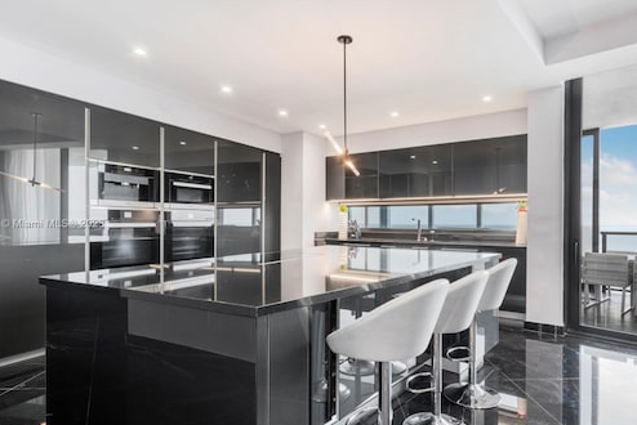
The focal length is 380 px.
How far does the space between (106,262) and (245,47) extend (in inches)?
93.8

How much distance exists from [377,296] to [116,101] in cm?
339

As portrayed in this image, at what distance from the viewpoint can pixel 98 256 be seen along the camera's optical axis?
3711mm

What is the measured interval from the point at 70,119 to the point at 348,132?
356 cm

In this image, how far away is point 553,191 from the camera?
3.72 metres

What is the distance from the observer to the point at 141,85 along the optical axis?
4.17 metres

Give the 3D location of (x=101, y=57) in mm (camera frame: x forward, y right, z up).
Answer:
(3505, -1861, 1338)

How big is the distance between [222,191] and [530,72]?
3.68 metres

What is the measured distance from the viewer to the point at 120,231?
3.87 meters

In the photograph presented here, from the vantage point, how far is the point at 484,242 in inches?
187

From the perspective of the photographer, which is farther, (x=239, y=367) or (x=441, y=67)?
(x=441, y=67)

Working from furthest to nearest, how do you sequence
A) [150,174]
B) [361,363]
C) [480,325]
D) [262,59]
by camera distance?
[150,174] > [262,59] > [480,325] > [361,363]

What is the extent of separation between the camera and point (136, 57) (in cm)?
347

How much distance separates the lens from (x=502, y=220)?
4.80m

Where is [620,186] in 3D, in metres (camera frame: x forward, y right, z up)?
(3.61, 3.10, 0.27)

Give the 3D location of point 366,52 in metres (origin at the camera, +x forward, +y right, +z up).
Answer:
(3.13, 0.41, 1.32)

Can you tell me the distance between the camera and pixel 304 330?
146 cm

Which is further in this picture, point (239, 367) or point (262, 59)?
point (262, 59)

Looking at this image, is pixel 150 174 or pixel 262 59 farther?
pixel 150 174

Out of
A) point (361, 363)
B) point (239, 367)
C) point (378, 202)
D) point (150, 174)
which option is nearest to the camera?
point (239, 367)

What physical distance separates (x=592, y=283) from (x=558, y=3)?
2845mm

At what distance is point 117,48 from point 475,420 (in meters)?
3.81

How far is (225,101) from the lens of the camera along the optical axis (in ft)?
15.0
